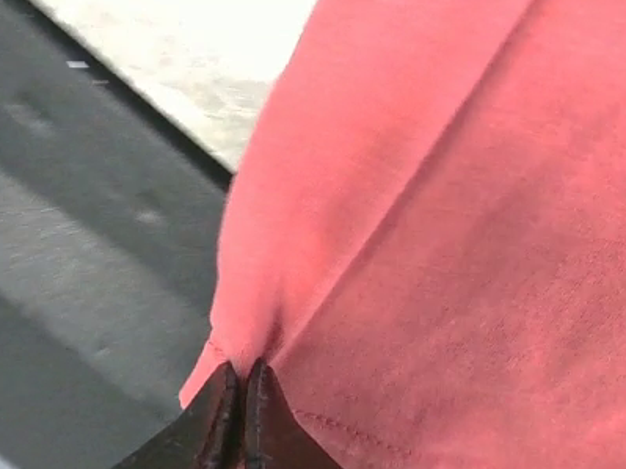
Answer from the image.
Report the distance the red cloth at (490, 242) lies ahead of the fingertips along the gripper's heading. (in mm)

12

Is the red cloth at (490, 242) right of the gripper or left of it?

right

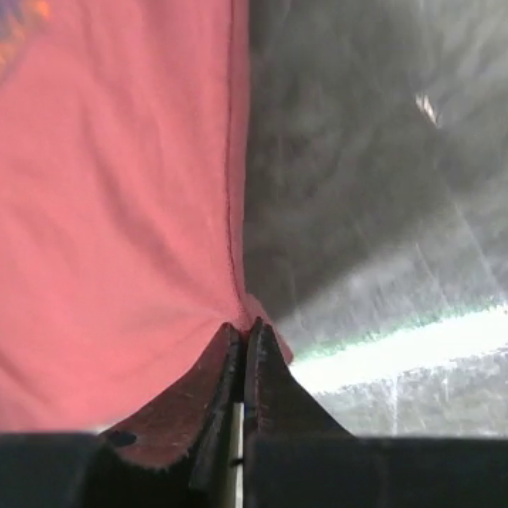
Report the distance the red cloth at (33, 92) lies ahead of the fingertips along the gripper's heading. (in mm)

208

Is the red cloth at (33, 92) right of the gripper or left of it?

left

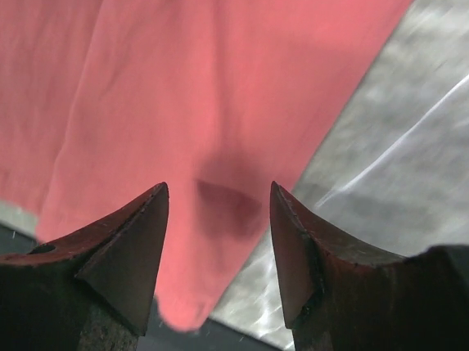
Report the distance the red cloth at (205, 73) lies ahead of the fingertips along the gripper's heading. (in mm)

58

